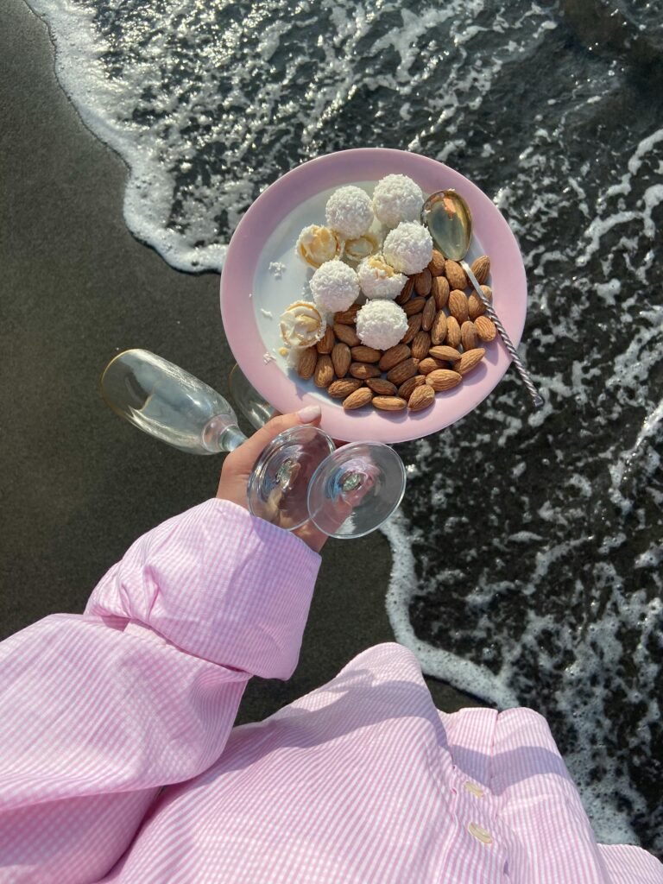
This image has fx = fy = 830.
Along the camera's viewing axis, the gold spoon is 0.505 metres out.
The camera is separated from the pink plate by 0.509 metres.
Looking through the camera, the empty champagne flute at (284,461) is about 0.456 metres away.
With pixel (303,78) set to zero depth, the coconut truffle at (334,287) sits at -0.240 metres.
